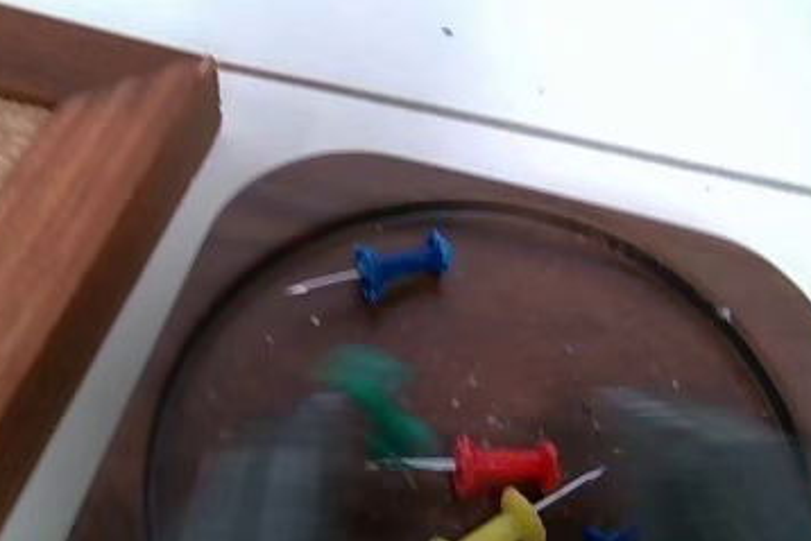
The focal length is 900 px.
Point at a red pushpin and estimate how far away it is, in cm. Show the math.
Location: (479, 471)
Endpoints: (406, 466), (558, 466)
Span in pixels = 558 - 406 = 152 px
True span ≈ 2.1 cm
Distance from the camera = focal length * true span / span in pixels = 900 * 2.1 / 152 = 12.4 cm
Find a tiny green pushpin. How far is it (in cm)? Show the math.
Location: (368, 374)
Endpoints: (349, 348), (416, 453)
Span in pixels = sqrt((416 - 349)^2 + (453 - 348)^2) = 125 px
True span ≈ 1.8 cm
Distance from the camera = focal length * true span / span in pixels = 900 * 1.8 / 125 = 13.0 cm
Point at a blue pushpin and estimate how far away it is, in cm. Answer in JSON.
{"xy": [372, 272], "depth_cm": 13.3}
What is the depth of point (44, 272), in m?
0.125
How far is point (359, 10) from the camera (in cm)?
17.7
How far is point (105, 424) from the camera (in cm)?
12.6
